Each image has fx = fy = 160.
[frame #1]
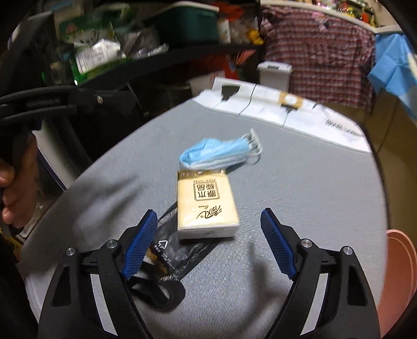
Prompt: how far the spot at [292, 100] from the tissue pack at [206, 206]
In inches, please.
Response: 13.1 inches

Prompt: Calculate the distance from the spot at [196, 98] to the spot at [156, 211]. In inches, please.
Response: 13.1 inches

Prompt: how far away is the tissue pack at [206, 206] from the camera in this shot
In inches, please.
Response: 5.4 inches

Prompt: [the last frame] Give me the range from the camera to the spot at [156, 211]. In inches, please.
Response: 6.9 inches

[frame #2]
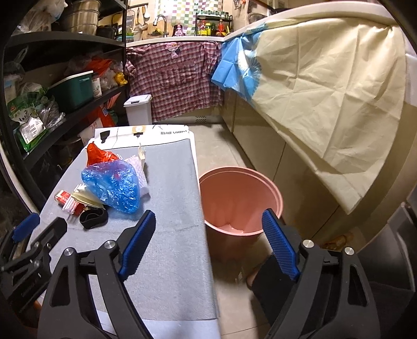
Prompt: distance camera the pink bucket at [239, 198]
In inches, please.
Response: 22.1 inches

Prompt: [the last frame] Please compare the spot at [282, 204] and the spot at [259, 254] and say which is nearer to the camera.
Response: The spot at [282, 204]

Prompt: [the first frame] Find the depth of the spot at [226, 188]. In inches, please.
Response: 6.2 inches

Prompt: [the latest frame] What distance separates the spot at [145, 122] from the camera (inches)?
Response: 44.8 inches

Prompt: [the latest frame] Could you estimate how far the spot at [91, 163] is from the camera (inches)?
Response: 12.9 inches

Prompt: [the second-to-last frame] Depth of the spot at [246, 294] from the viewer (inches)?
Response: 4.1 inches

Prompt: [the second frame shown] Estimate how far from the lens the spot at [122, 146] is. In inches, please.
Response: 21.0 inches

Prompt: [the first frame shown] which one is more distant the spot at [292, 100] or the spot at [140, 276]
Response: The spot at [292, 100]

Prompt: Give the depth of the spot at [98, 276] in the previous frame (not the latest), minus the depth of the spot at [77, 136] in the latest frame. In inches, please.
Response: -18.4 inches

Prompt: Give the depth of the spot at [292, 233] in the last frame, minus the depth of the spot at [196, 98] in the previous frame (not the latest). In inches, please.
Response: -12.7 inches

